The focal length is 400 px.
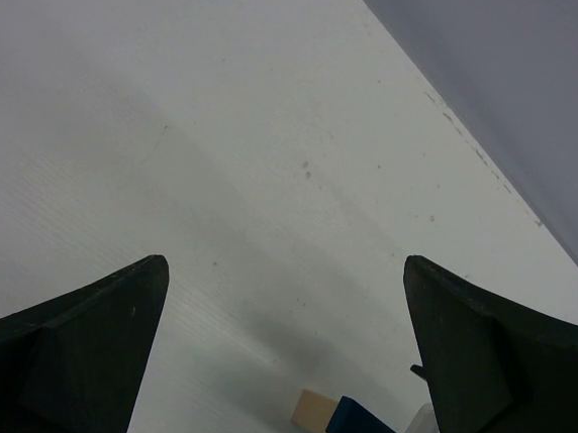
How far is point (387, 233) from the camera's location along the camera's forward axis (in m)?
0.44

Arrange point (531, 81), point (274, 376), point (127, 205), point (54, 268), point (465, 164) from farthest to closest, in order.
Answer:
1. point (465, 164)
2. point (531, 81)
3. point (274, 376)
4. point (127, 205)
5. point (54, 268)

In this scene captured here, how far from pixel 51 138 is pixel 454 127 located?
47.6cm

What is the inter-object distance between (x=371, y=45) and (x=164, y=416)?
455mm

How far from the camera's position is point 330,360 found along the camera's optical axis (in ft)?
1.28

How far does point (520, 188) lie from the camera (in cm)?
59.3

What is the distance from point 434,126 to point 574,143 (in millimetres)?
190

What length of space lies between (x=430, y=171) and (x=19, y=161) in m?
0.43

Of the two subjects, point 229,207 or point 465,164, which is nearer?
point 229,207

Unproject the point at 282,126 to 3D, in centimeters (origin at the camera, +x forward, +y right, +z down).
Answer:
(40.0, -0.6, -9.1)

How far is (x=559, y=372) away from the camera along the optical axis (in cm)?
5.9

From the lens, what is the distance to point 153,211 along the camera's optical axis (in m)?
0.33

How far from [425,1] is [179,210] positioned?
39.5cm

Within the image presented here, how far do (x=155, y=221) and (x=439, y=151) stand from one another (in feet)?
1.22

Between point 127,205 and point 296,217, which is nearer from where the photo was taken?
point 127,205

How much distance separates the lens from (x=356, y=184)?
434 mm

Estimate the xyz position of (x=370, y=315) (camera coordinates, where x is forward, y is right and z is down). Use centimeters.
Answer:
(42.2, 8.8, 10.7)

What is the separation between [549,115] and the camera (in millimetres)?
496

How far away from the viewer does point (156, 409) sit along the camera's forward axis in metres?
0.31

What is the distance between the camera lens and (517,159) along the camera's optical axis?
572 millimetres

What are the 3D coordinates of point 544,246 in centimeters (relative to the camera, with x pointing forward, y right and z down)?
(59.6, 39.9, 4.7)

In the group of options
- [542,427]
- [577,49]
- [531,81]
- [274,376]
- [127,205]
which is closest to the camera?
[542,427]

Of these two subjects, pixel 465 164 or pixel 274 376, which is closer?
pixel 274 376
